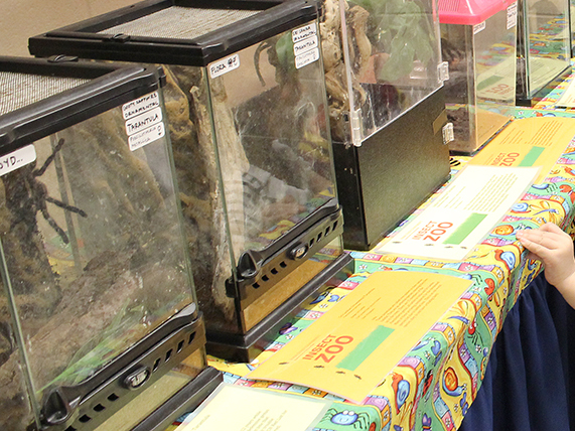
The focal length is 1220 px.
Operator: Camera-to-yellow informational sign near x=364, y=332 range? Report lengths in metres.
Robot: 1.61
Operator: What distance separates the black plastic tray lid near x=175, y=29 from the camera? Report lengths in metres.
Robot: 1.60
Operator: What depth would a depth sensor at the camera report for the glass terrarium near x=238, y=146? Report lengths in metres.
Robot: 1.57
Operator: How far is the spot at pixel x=298, y=79 from where the picture was taken? Report lengths in metres.
Robot: 1.66
Operator: I want the one farther from the camera, the spot at pixel x=25, y=266 or the spot at pixel x=240, y=328.
Robot: spot at pixel x=240, y=328
Operator: Looking at this photo, what's the depth of the spot at pixel x=360, y=332? Report lengths in metres.
Robot: 1.62
Operator: need distance the glass terrarium near x=238, y=146 to the black plastic tray lid near x=175, y=29
Report lengths in metres.
Robot: 0.18
